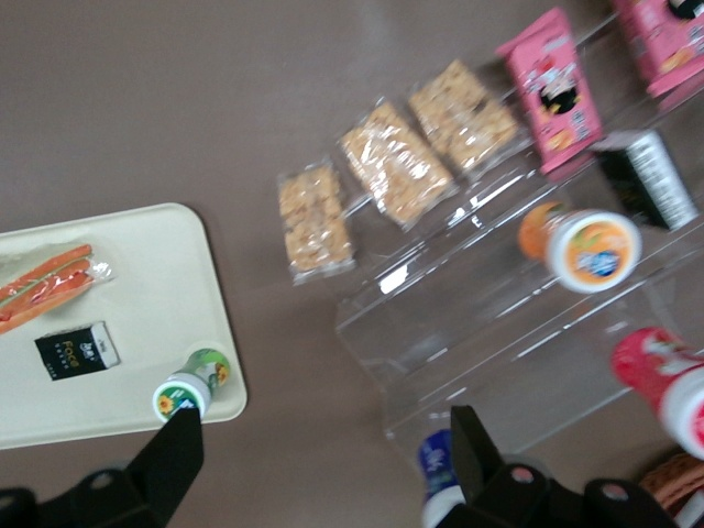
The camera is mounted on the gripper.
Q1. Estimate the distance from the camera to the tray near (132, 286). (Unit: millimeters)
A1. approx. 488 millimeters

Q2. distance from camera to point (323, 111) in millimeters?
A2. approx. 433 millimeters

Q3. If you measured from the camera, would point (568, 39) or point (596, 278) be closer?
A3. point (596, 278)

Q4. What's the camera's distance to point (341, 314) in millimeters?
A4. approx. 484 millimeters

